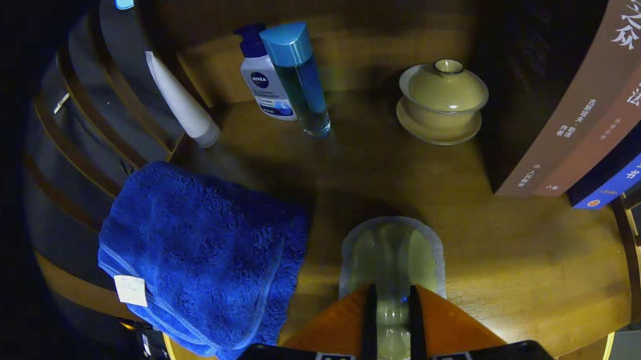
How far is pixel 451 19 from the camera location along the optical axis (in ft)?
0.576

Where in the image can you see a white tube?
(182, 100)

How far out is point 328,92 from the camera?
307mm

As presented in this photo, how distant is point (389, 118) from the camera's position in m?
0.259

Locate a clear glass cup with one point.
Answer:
(391, 259)

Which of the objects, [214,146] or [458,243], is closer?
[458,243]

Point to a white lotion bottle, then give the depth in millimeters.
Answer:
[260, 76], 233 millimeters

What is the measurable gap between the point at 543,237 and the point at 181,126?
16.34 inches

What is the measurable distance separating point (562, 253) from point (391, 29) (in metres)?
0.294

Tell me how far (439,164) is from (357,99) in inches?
5.35

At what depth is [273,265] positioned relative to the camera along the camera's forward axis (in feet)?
0.547

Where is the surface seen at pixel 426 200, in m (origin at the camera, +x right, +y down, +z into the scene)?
(0.088, 0.020, 0.200)

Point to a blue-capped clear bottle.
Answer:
[299, 76]

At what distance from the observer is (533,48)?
0.101 m

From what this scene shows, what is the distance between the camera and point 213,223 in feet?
0.545

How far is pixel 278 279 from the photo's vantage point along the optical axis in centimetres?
17.7

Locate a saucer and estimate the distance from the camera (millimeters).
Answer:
(441, 135), 211 millimeters

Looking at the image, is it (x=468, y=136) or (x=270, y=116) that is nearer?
(x=468, y=136)

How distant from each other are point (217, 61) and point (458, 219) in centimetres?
33.3

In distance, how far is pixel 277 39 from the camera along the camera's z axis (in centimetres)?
15.8

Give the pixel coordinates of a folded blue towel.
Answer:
[202,255]

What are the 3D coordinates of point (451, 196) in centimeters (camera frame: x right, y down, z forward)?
(11.0, 1.6, 19.5)

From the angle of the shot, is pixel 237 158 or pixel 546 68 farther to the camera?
pixel 237 158
